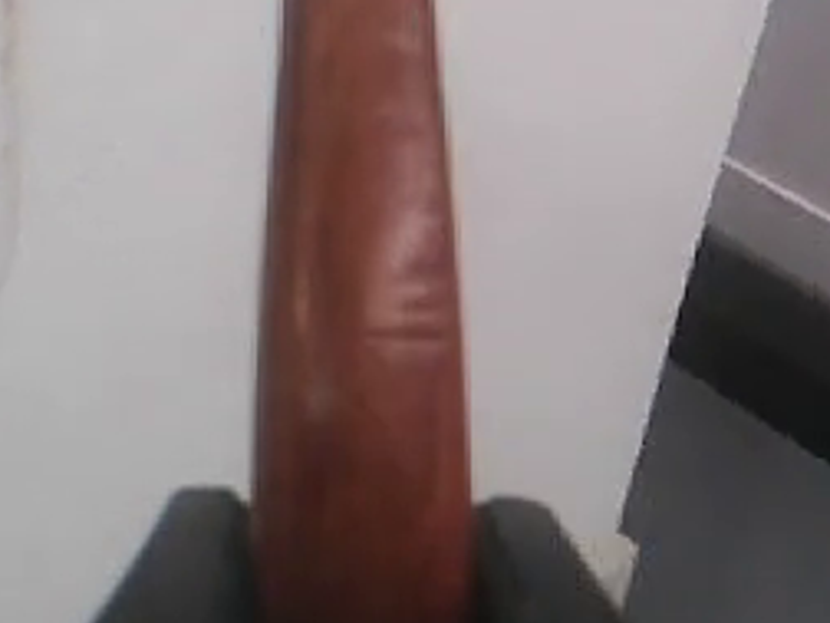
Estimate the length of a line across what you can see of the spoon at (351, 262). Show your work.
True size ≈ 1.3 cm
Opposite edges: (265, 262), (456, 262)
Size in the image = 456 − 265 = 191 px
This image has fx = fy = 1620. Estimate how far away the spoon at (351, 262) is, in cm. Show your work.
Distance = focal length × true size ÷ size in the image = 1620 × 1.3 ÷ 191 = 11.0 cm
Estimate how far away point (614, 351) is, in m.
0.576
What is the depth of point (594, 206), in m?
0.517
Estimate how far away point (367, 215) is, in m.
0.108
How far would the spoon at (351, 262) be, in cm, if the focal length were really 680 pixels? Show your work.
Distance = focal length × true size ÷ size in the image = 680 × 1.3 ÷ 191 = 4.6 cm
